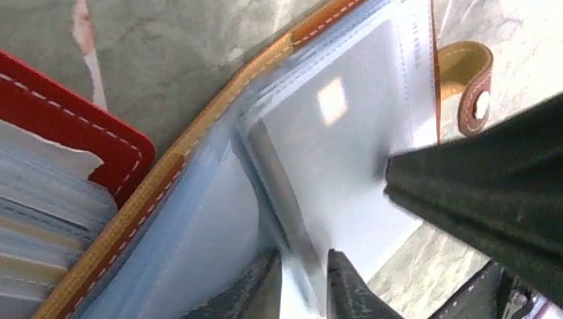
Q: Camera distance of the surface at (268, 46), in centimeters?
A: 12.1 cm.
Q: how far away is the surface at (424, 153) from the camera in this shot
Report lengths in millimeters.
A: It's 144 mm away.
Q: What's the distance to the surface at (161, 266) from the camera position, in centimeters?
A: It's about 9.0 cm away.
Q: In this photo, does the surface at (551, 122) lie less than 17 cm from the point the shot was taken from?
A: yes
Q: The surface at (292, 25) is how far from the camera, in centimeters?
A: The camera is 12.6 cm from the surface at (292, 25).
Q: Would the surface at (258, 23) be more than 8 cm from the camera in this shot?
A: yes
